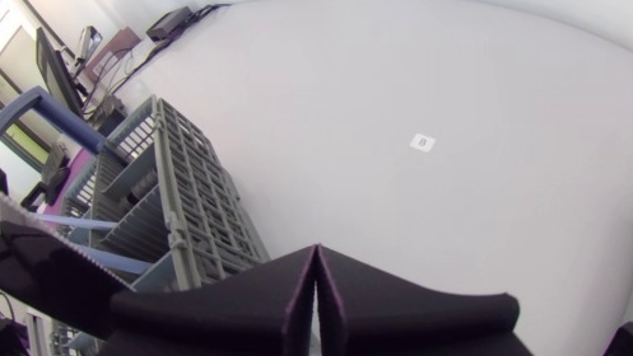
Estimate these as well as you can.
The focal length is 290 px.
Query: Does pixel (298, 46) appear closer to the camera than pixel (326, 116) in this picture? Yes or no?
Result: no
Query: How much distance separates the camera from pixel (415, 62) (inches)?
Result: 11.0
Query: Which object, pixel (204, 36) or pixel (386, 141), has more distance to the camera?
Result: pixel (204, 36)
